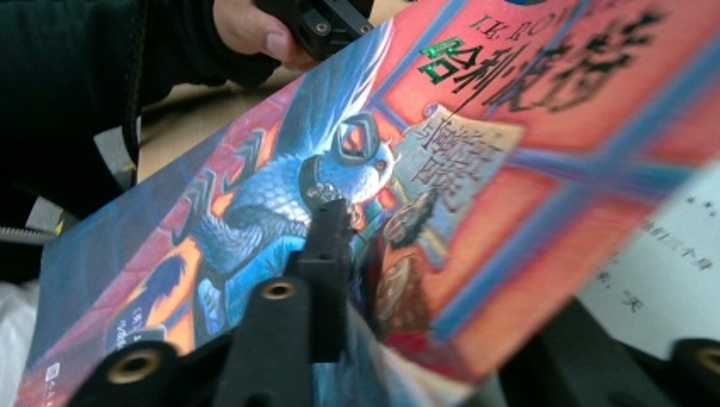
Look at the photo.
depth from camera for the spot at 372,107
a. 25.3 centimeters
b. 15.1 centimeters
b. 15.1 centimeters
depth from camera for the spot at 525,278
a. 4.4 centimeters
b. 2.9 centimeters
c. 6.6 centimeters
c. 6.6 centimeters
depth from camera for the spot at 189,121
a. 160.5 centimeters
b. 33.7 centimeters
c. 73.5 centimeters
b. 33.7 centimeters
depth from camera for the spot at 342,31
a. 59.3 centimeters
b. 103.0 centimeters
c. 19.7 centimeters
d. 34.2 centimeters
c. 19.7 centimeters
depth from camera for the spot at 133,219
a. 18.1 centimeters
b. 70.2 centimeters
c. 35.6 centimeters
a. 18.1 centimeters
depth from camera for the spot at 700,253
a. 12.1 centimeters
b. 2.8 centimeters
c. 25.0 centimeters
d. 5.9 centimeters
a. 12.1 centimeters
